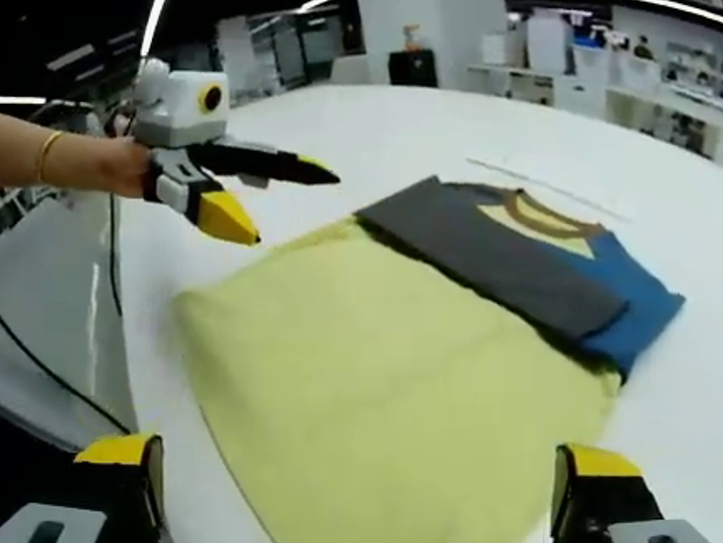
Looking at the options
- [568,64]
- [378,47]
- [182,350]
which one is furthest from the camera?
[378,47]

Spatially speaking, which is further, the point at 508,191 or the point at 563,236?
the point at 508,191

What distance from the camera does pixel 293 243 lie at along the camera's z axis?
0.402m

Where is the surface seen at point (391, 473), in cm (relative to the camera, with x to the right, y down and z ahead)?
(1.9, 12.0, 18.6)

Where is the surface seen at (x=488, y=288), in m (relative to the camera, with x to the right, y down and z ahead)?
(0.112, 0.014, 0.298)

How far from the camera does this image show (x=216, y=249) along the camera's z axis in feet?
1.427

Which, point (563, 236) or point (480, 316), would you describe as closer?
point (480, 316)

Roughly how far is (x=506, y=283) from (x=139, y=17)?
19.555 ft

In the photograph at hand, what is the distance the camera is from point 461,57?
2.528 m

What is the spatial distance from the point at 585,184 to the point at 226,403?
55.3 cm

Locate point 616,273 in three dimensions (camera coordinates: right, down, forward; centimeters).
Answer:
(25.5, 0.0, 28.7)

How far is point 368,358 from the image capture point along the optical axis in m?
0.262

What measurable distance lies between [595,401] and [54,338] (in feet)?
1.444

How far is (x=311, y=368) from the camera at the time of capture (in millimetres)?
262

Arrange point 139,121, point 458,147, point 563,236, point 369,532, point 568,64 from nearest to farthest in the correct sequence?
point 369,532
point 139,121
point 563,236
point 458,147
point 568,64

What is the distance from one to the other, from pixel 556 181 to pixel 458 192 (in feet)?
0.571

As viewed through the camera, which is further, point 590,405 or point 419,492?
point 590,405

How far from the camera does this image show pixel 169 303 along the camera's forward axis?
0.356m

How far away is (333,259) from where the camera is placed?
1.215 feet

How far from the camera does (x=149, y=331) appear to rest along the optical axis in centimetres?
32.0

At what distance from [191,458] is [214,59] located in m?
6.065

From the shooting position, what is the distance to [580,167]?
514 mm

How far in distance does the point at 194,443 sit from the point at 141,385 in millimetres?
94
